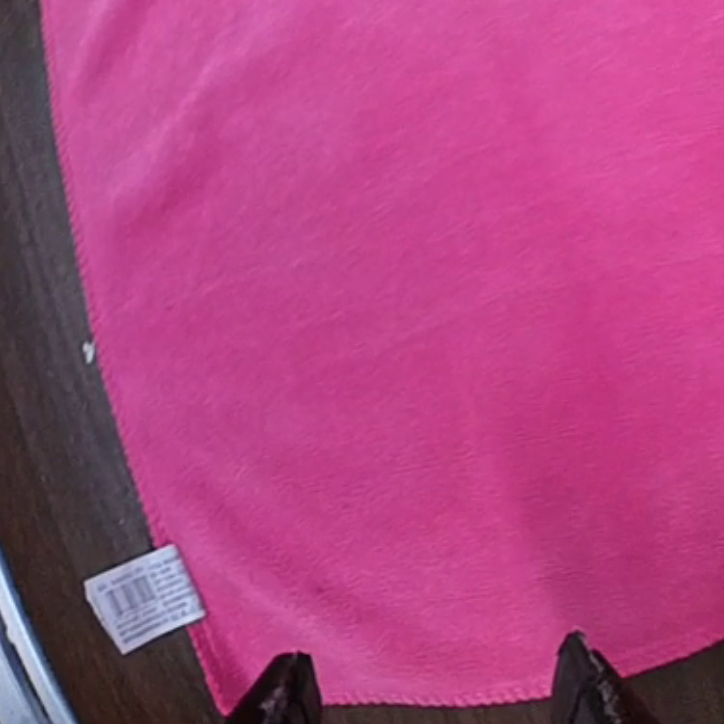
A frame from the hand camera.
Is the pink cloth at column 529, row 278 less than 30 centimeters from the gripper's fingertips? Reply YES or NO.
YES
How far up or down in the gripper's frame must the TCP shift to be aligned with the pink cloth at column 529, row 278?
2.6 centimeters up
